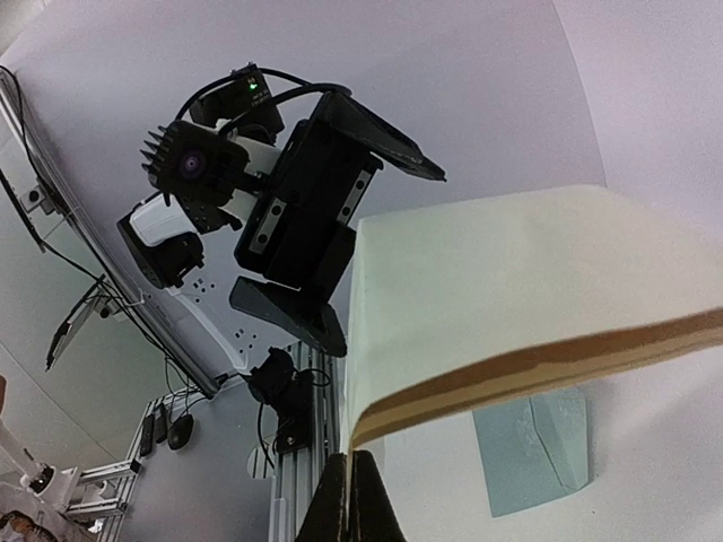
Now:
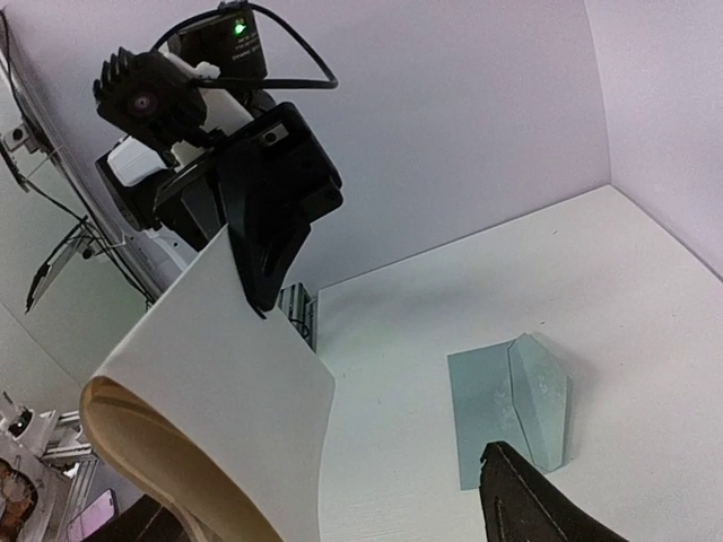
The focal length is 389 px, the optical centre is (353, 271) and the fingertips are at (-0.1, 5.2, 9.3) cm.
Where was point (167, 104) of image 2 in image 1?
[215, 159]
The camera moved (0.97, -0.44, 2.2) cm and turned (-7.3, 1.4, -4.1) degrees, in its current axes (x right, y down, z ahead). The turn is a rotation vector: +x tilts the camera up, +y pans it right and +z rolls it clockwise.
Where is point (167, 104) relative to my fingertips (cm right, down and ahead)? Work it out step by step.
Same point in image 1: (215, 159)
Lens distortion: too large to triangulate
Depth by eye ≈ 15.5 cm
Right of the camera ≈ -8.6 cm
Down from the camera ≈ -7.8 cm
Offset = (right, down, depth) - fingertips = (-8.6, -7.8, 15.5) - (-0.1, 5.2, 9.3) = (-8.5, -13.0, 6.2) cm
If I closed now, would that point be between the fingertips? no
